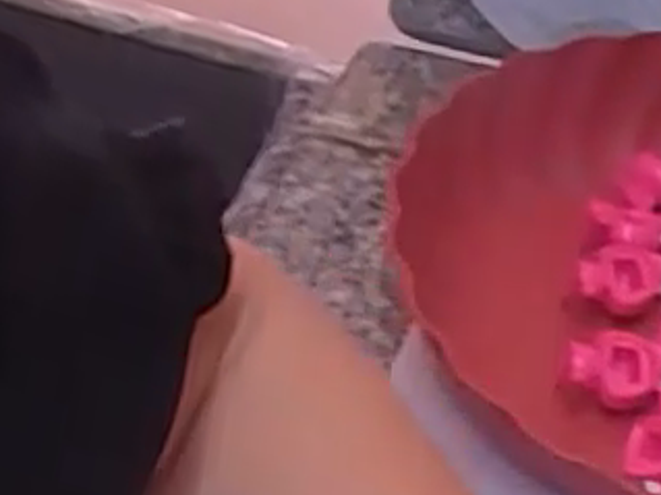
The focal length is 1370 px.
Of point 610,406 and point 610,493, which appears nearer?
point 610,493

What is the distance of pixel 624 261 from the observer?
495 millimetres

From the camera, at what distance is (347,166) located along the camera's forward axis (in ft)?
1.912

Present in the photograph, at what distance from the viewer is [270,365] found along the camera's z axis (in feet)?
1.088

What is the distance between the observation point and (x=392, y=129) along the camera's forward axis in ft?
1.964

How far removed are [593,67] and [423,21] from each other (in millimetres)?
135

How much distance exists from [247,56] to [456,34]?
16.5cm

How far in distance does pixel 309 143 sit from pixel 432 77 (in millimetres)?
77

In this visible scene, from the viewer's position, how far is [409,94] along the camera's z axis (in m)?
0.620

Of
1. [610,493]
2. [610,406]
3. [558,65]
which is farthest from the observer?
[558,65]

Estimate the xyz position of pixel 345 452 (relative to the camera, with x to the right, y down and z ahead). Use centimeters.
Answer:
(0.4, 4.8, 32.3)

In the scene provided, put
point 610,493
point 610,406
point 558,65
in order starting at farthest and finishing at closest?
point 558,65
point 610,406
point 610,493

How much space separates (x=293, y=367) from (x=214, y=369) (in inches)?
0.76

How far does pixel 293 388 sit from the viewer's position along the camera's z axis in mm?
330

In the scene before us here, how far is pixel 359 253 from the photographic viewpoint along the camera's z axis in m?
0.535

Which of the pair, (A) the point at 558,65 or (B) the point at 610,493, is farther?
(A) the point at 558,65

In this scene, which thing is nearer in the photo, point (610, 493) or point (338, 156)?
point (610, 493)

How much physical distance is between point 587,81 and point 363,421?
0.905 feet

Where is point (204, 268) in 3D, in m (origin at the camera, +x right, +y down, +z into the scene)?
(-0.028, 0.005, 0.314)

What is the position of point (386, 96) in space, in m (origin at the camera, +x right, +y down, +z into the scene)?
(0.025, -0.068, 0.617)

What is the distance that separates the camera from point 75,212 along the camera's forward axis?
0.947ft

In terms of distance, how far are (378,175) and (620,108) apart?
0.105 metres

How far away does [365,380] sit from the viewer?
33.4cm
